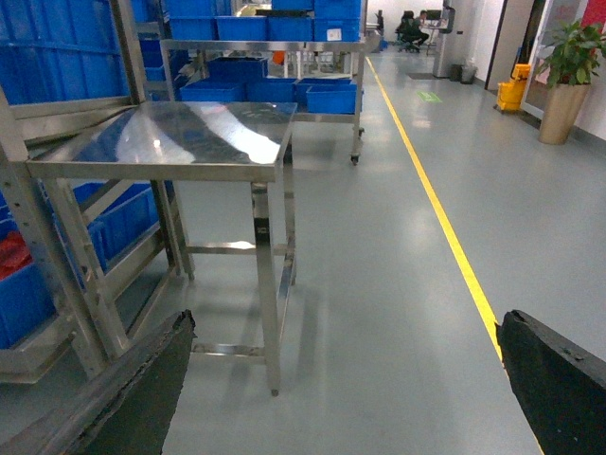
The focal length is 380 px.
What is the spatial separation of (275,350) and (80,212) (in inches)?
24.60

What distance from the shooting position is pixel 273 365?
113.7cm

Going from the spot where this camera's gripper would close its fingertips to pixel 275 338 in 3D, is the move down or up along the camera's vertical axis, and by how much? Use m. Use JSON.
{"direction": "down", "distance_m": 0.269}

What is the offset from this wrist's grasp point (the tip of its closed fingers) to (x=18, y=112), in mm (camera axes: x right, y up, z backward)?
(-662, 300, -748)

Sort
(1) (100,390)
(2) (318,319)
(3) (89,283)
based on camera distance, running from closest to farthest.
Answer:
(1) (100,390) → (3) (89,283) → (2) (318,319)

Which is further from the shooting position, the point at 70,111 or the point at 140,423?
the point at 70,111

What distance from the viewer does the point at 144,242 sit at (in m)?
1.486

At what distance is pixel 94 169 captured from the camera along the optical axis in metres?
0.811

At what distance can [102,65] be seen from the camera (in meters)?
1.222

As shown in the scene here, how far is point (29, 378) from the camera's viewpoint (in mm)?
950

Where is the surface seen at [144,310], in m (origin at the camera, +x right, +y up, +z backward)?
(-0.621, -0.280, -1.425)

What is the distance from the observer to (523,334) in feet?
0.299

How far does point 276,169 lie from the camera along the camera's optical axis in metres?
0.838

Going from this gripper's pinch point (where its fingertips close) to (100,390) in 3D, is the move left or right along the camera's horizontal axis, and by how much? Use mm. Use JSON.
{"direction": "left", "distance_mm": 48}

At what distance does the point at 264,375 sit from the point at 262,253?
565 mm

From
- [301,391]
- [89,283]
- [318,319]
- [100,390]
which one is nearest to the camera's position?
[100,390]

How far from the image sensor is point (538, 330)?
0.090 metres

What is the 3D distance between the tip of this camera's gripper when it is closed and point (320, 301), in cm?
152.4

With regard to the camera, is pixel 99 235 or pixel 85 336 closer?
pixel 85 336

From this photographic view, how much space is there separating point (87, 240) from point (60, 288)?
0.143 meters

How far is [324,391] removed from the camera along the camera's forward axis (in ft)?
4.026

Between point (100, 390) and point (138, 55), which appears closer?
point (100, 390)

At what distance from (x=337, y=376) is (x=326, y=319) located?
0.275m

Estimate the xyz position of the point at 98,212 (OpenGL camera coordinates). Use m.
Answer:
(-0.556, 0.060, -0.995)

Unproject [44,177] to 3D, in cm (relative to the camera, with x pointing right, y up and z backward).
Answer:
(-57.6, 12.6, -82.3)

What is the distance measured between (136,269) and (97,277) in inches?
17.29

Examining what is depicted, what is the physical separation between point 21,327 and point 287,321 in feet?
2.780
